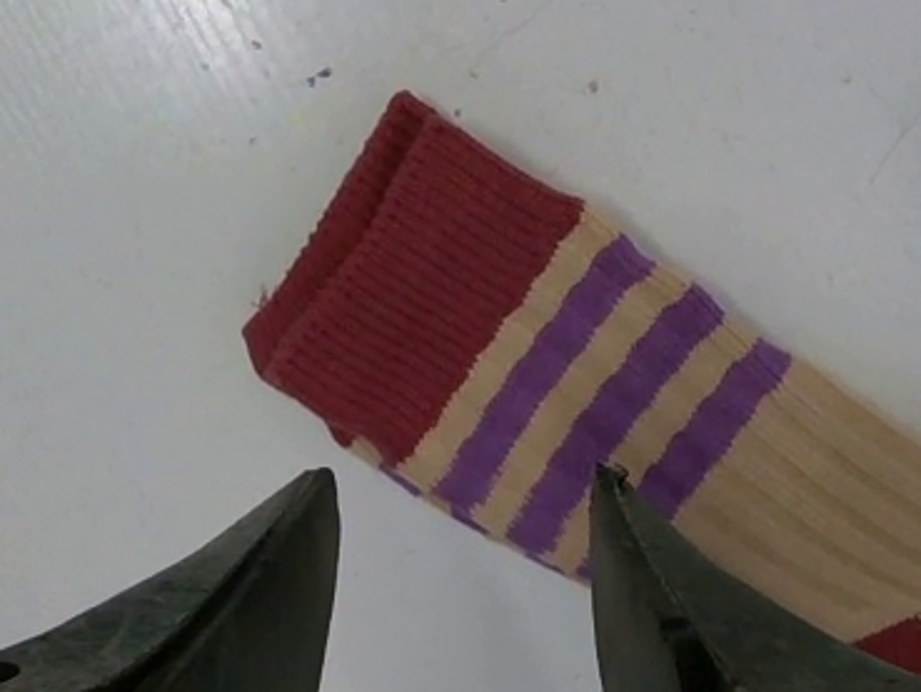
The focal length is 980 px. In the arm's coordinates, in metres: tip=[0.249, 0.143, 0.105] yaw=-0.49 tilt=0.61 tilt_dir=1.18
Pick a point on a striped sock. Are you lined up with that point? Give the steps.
Striped sock: pixel (482, 338)
Where the gripper would land if lowered vertically: (503, 351)
Offset right in the picture ≈ -0.005 m
Offset up in the picture ≈ 0.003 m
Picture right, in the arm's axes = (cos(yaw), sin(yaw)) = (cos(-0.49), sin(-0.49)) = (0.882, -0.471)
Picture up, in the arm's axes = (-sin(yaw), cos(yaw)) = (0.471, 0.882)
Move = offset right × picture right + offset up × picture up = -0.005 × (0.882, -0.471) + 0.003 × (0.471, 0.882) = (-0.003, 0.005) m
New position = tip + move = (0.249, 0.143) + (-0.003, 0.005) = (0.246, 0.148) m
Length of the move = √((-0.003)² + 0.005²) = 0.006 m
Lined up (within 0.02 m)? 0.006 < 0.02, so yes
